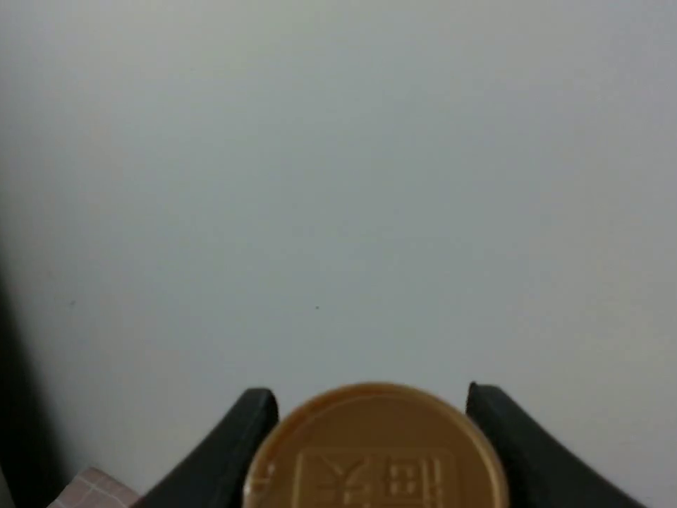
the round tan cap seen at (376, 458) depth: 3.4 inches
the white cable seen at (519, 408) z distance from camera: no white cable in view
